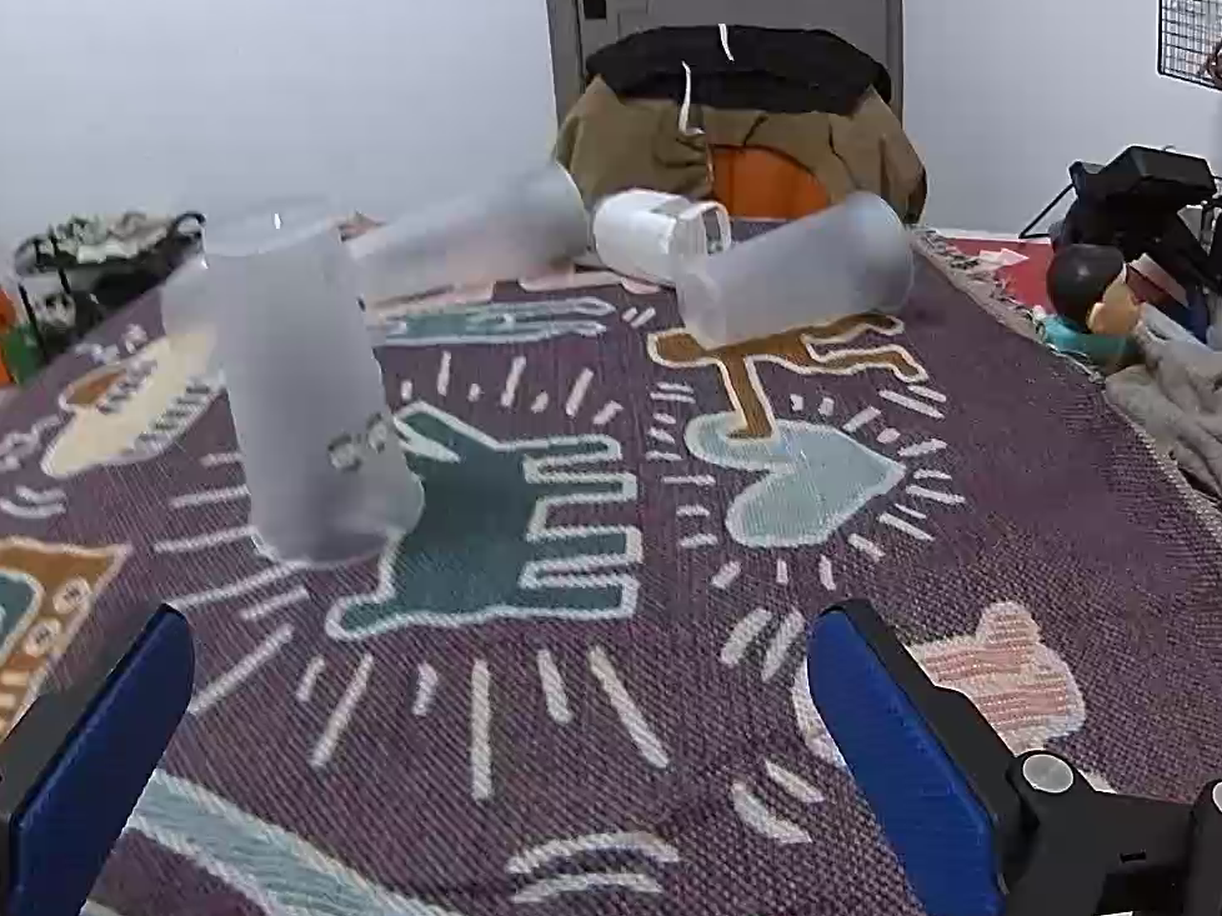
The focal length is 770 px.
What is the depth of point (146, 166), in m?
2.029
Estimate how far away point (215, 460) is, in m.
0.425
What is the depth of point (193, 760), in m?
0.244
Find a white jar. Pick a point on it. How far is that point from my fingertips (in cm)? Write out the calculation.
Where the fingertips would meet: at (504, 605), depth ≈ 12.9 cm
White jar: at (655, 239), depth ≈ 54.5 cm
Ahead = object depth − fingertip depth = 54.5 − 12.9 = 41.6 cm
Right of the fingertips ≈ 11.3 cm
Down from the fingertips ≈ -14.8 cm
Distance = √(ahead² + right² + down²) = √(41.6² + 11.3² + (-14.8)²) = 45.6 cm
